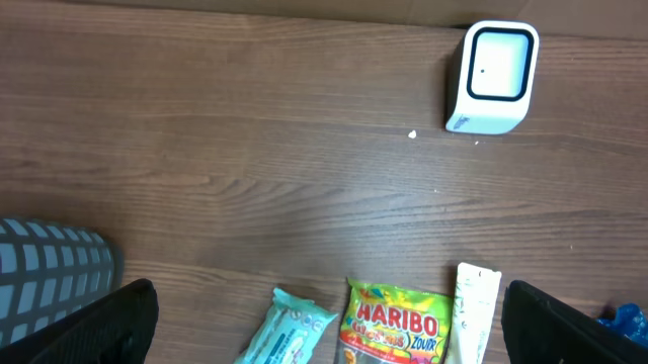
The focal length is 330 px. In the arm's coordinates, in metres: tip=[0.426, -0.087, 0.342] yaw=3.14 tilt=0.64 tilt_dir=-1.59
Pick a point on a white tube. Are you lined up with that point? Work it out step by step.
White tube: at (478, 279)
Spot straight below the gripper: (321, 255)
Error right in the picture ≈ 0.193 m
Error up in the picture ≈ -0.026 m
Picture right, in the arm's axes = (cos(yaw), sin(yaw)) = (cos(3.14), sin(3.14)) = (-1.000, 0.002)
Picture up, in the arm's axes = (-sin(yaw), cos(yaw)) = (-0.002, -1.000)
Move = error right * picture right + error up * picture up = 0.193 * (-1.000, 0.002) + (-0.026) * (-0.002, -1.000) = (-0.193, 0.026) m
Goal = tip + move = (0.426, -0.087) + (-0.193, 0.026) = (0.233, -0.061) m
Distance to move = sqrt((-0.193)^2 + 0.026^2) = 0.195 m
Lined up (within 0.02 m)? 0.195 >= 0.02, so no
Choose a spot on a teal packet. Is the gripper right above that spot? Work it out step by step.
Teal packet: at (289, 334)
Spot straight below the gripper: (321, 255)
Error right in the picture ≈ -0.037 m
Error up in the picture ≈ -0.090 m
Picture right, in the arm's axes = (cos(yaw), sin(yaw)) = (cos(3.14), sin(3.14)) = (-1.000, 0.002)
Picture up, in the arm's axes = (-sin(yaw), cos(yaw)) = (-0.002, -1.000)
Move = error right * picture right + error up * picture up = -0.037 * (-1.000, 0.002) + (-0.090) * (-0.002, -1.000) = (0.037, 0.090) m
Goal = tip + move = (0.426, -0.087) + (0.037, 0.090) = (0.463, 0.003) m
Distance to move = sqrt(0.037^2 + 0.090^2) = 0.097 m
Lined up (within 0.02 m)? 0.097 >= 0.02, so no
